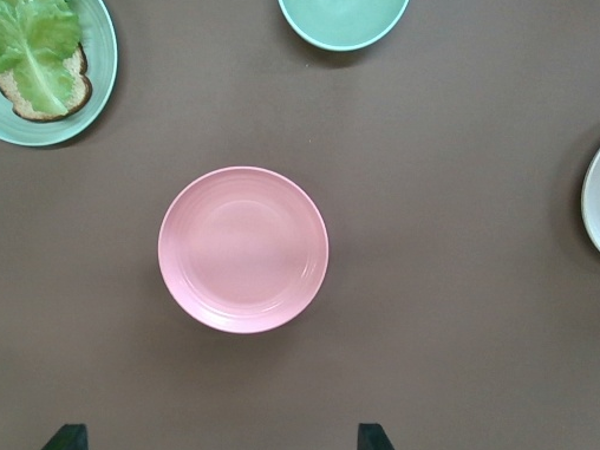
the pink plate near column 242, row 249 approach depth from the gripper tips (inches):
15.6
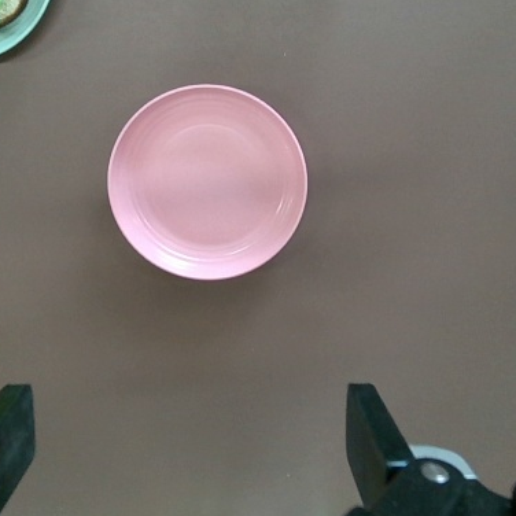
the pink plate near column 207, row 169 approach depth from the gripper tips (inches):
15.4
